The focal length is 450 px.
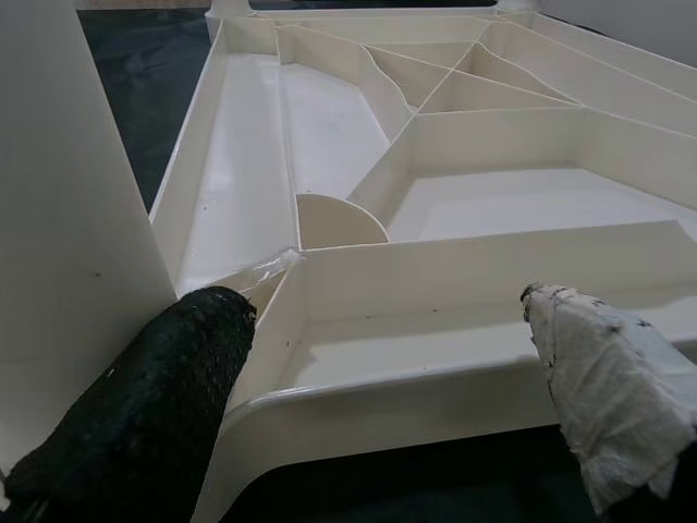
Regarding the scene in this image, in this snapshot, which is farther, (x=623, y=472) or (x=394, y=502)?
(x=394, y=502)

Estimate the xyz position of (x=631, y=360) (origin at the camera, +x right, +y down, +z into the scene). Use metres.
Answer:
(0.043, 0.014, 0.067)

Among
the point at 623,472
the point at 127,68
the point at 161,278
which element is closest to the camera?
the point at 623,472

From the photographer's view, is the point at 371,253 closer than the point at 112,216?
No

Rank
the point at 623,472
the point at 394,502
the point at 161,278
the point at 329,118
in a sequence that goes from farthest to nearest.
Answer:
the point at 329,118, the point at 394,502, the point at 161,278, the point at 623,472

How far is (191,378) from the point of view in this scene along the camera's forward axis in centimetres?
6.8

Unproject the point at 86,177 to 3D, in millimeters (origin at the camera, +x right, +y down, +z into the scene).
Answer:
(-40, -13, 68)

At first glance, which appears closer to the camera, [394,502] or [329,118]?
[394,502]

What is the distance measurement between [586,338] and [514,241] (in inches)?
2.90

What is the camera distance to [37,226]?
6.3 cm

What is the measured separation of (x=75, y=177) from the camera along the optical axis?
0.067m

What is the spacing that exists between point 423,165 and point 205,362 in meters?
0.196

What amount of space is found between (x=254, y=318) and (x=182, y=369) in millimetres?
26

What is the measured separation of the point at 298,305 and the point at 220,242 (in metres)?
0.074

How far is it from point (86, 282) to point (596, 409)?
0.085 m

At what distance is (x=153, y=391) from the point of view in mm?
61

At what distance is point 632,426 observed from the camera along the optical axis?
0.065 metres

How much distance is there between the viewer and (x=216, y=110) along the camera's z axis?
31.0cm

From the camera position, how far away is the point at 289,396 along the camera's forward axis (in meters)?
0.097

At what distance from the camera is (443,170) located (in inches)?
9.77

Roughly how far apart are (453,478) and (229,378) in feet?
0.244

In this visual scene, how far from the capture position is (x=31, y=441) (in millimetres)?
75

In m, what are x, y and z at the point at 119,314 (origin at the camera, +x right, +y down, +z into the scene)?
(-0.041, 0.009, 0.078)
